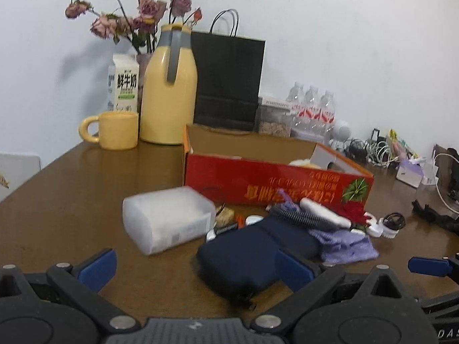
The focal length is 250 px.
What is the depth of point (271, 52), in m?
0.74
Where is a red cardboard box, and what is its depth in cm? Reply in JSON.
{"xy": [278, 182], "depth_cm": 33.9}
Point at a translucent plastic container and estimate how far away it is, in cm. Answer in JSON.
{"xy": [168, 219], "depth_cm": 23.9}
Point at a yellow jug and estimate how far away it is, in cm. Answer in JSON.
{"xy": [168, 89], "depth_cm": 55.6}
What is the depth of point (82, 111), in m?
0.82
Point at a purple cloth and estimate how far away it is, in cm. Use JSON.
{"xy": [344, 244], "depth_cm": 23.8}
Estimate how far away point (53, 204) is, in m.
0.30
